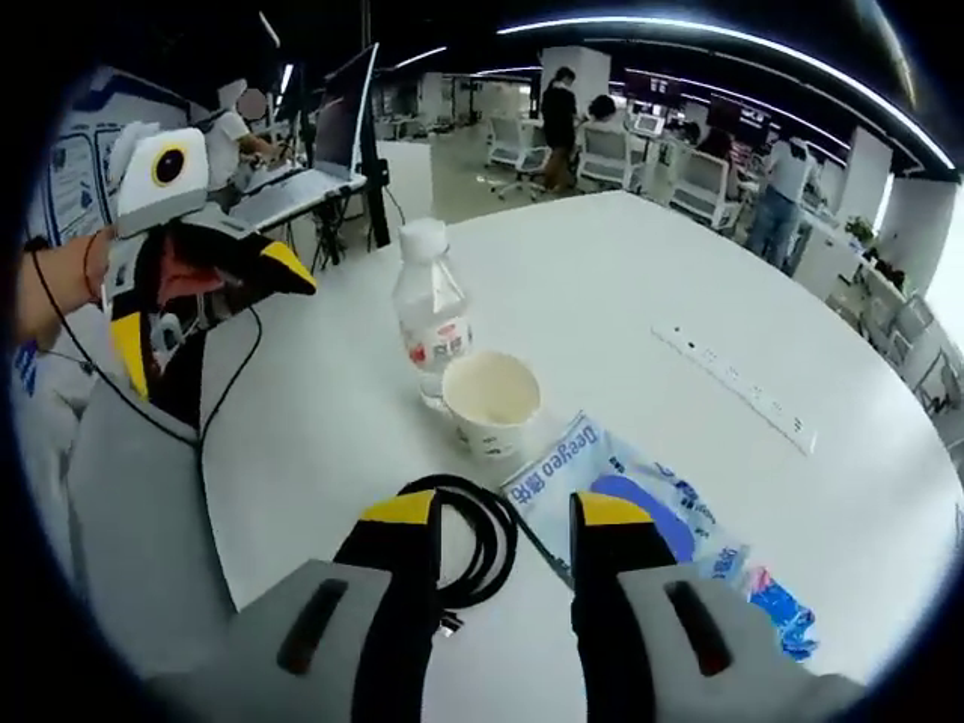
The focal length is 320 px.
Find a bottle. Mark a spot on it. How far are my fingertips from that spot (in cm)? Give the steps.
Where the fingertips would meet: at (526, 480), depth ~ 12.8 cm
Bottle: at (428, 329), depth ~ 22.9 cm
Forward = object depth - fingertip depth = 22.9 - 12.8 = 10.1 cm
Right of the fingertips ~ -6.4 cm
Down from the fingertips ~ -7.1 cm
Total distance = sqrt(forward**2 + right**2 + down**2) = sqrt(10.1**2 + (-6.4)**2 + (-7.1)**2) = 13.9 cm
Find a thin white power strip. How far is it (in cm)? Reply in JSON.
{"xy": [735, 389], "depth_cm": 32.3}
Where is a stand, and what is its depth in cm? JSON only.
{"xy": [377, 199], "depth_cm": 60.9}
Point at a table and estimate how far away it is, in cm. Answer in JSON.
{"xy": [603, 286], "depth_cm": 47.3}
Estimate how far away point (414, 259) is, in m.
0.203
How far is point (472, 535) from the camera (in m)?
0.219
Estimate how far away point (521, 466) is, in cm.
26.6
